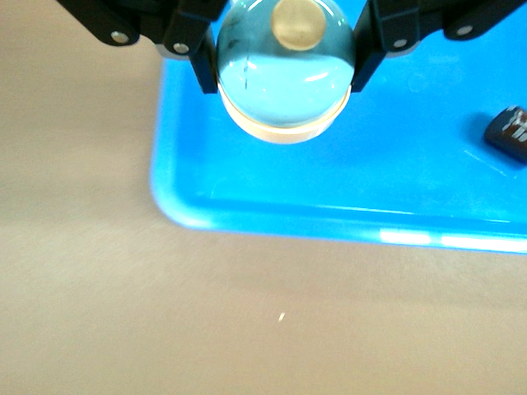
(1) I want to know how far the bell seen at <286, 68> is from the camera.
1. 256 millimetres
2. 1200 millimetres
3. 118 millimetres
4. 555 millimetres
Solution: 3
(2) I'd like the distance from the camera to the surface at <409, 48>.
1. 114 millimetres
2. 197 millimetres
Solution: 1
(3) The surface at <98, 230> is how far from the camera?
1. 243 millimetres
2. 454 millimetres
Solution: 1
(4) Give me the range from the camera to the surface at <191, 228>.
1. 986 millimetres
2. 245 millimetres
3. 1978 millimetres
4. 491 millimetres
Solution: 2
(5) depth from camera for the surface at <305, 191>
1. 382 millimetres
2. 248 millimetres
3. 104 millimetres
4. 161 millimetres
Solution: 2
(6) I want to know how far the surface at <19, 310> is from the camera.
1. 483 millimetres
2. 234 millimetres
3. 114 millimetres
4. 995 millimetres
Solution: 2
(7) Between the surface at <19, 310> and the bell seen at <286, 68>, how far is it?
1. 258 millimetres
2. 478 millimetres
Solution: 1
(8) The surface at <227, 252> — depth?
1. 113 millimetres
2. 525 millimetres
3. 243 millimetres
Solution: 3
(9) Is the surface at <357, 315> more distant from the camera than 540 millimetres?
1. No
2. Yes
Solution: 1
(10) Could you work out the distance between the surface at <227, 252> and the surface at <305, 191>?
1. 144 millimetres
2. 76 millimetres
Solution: 2
